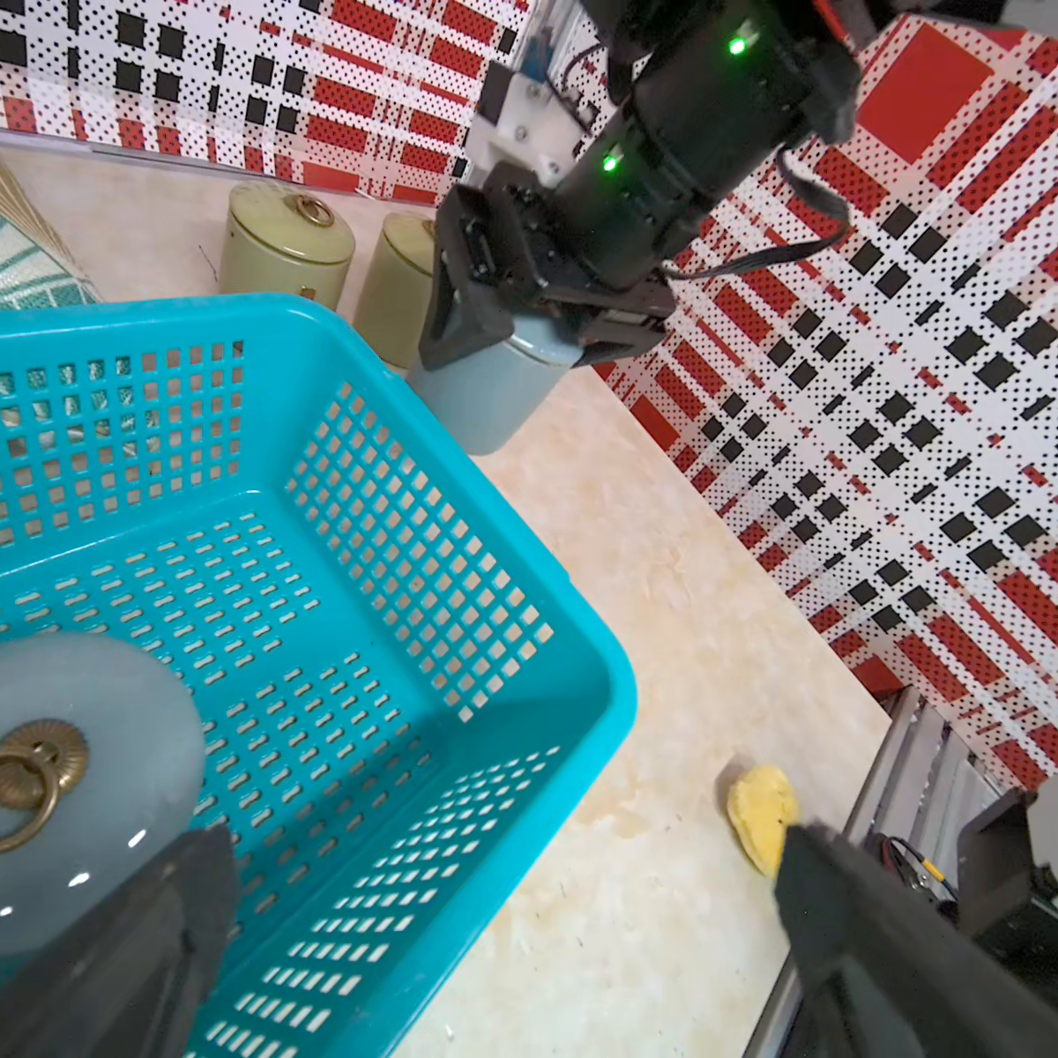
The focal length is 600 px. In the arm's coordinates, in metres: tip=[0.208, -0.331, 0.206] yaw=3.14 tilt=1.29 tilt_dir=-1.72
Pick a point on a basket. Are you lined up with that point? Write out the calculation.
Basket: pixel (174, 475)
Spot straight below the gripper: (307, 994)
Gap right in the image: about -0.105 m
Gap up in the image: about 0.202 m
Image right, in the arm's axes = (cos(yaw), sin(yaw)) = (cos(3.14), sin(3.14)) = (-1.000, 0.002)
Image up, in the arm's axes = (-sin(yaw), cos(yaw)) = (-0.002, -1.000)
Move = gap right * image right + gap up * image up = -0.105 * (-1.000, 0.002) + 0.202 * (-0.002, -1.000) = (0.105, -0.202) m
Goal = tip + move = (0.208, -0.331) + (0.105, -0.202) = (0.313, -0.533) m
Distance to move = sqrt(0.105^2 + (-0.202)^2) = 0.228 m
Lined up (within 0.02 m)? 0.228 >= 0.02, so no
